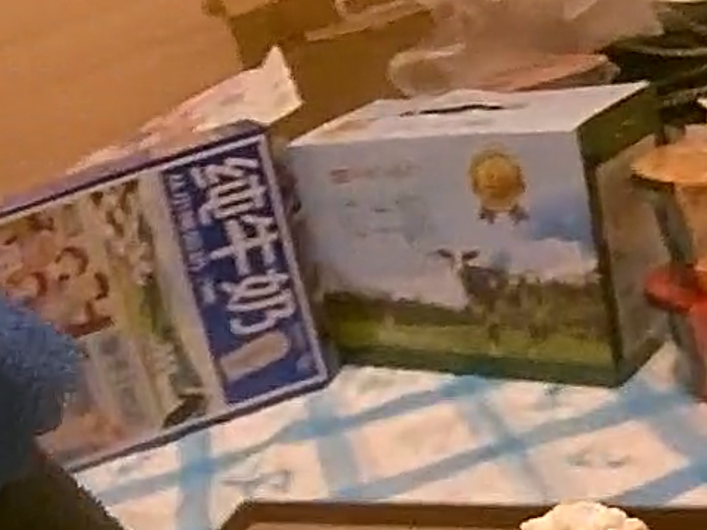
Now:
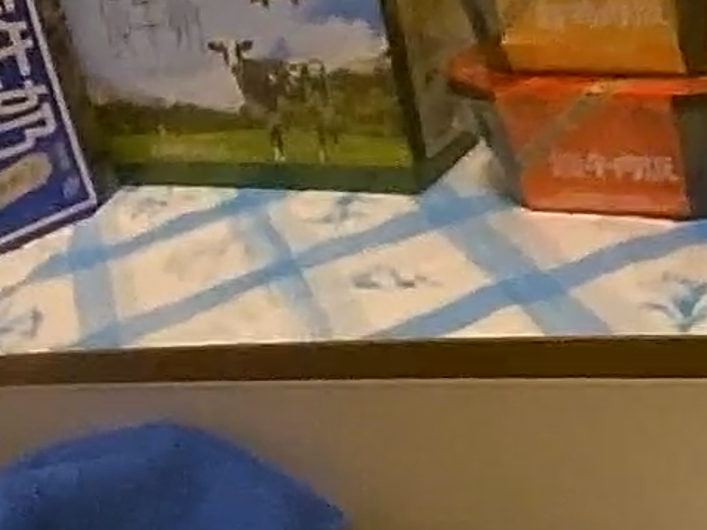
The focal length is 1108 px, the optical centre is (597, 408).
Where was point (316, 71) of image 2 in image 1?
[532, 280]
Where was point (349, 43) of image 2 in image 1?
[563, 259]
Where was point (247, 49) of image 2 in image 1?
[472, 258]
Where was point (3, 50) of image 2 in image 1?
[251, 241]
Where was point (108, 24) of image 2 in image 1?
[345, 225]
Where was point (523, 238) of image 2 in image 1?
out of view
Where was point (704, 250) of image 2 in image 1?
out of view
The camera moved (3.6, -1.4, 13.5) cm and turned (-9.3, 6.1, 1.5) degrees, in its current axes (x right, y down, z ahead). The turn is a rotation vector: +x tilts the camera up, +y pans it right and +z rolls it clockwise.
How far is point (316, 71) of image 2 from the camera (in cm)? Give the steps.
In image 1: (532, 280)
Lens distortion: too large to triangulate
Estimated depth ≈ 64.4 cm
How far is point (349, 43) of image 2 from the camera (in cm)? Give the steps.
In image 1: (563, 259)
Lens distortion: too large to triangulate
Estimated depth ≈ 62.4 cm
